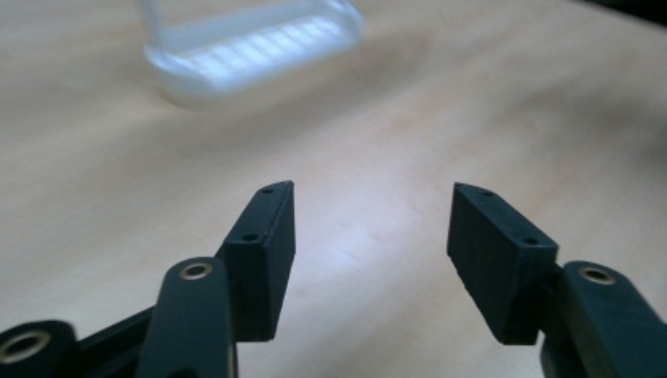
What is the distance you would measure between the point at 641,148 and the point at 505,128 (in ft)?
0.321

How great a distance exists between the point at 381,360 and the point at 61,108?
0.816 feet

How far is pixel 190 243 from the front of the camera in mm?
170

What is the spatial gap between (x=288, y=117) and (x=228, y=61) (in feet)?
0.220

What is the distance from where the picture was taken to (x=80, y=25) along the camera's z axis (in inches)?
12.31

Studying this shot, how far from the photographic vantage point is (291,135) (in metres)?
0.227

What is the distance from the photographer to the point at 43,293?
15.0 centimetres

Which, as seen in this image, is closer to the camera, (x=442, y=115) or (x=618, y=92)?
(x=442, y=115)

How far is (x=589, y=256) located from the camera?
0.181 metres

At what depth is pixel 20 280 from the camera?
0.153 meters

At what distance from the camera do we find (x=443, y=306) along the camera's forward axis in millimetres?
155

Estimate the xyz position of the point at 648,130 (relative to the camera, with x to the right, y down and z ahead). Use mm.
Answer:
(237, -44, 262)

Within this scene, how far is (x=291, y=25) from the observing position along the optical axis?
30.2 cm

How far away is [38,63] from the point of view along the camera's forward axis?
0.266 metres

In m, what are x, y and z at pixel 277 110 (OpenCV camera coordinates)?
(-0.038, -0.054, 0.243)

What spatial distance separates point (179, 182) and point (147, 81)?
0.112 meters

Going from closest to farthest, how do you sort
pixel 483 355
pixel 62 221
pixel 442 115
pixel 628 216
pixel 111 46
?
pixel 483 355, pixel 62 221, pixel 628 216, pixel 442 115, pixel 111 46

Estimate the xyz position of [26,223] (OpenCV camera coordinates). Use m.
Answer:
(-0.149, 0.017, 0.172)

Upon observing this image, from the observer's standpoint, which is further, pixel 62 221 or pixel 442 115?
pixel 442 115

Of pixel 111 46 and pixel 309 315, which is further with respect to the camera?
pixel 111 46

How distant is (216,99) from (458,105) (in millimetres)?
175

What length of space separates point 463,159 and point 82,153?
0.228 metres

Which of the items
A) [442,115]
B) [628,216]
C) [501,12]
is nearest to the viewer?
[628,216]
